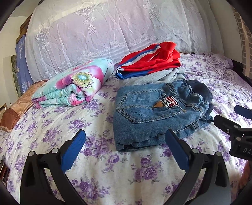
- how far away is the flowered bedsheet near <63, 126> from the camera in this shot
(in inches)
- 9.0 inches.
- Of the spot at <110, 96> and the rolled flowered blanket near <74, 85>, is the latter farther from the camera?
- Nope.
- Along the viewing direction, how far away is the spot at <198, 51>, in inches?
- 19.1 inches.
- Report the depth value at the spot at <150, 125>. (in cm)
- 15.0 centimetres.
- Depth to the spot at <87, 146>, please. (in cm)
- 17.9 centimetres.
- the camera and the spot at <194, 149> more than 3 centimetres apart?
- Yep.
